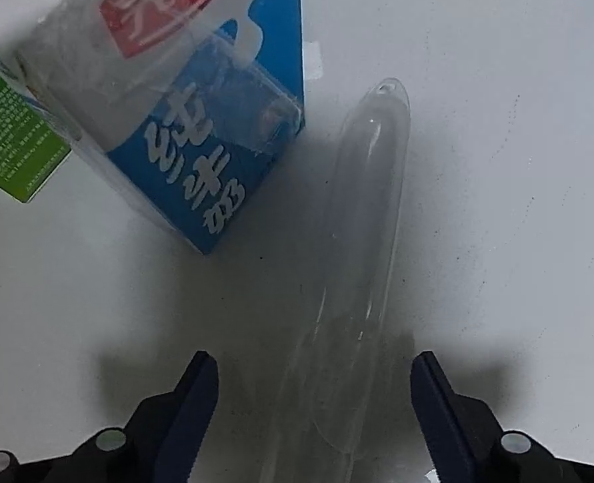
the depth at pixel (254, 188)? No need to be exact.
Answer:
143 millimetres
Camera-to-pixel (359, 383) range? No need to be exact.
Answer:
127 millimetres
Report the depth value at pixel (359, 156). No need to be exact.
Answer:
150 millimetres
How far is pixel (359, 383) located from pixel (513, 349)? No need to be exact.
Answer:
56 millimetres
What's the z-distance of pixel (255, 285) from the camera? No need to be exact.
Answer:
138 millimetres
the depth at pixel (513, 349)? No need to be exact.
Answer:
126 millimetres
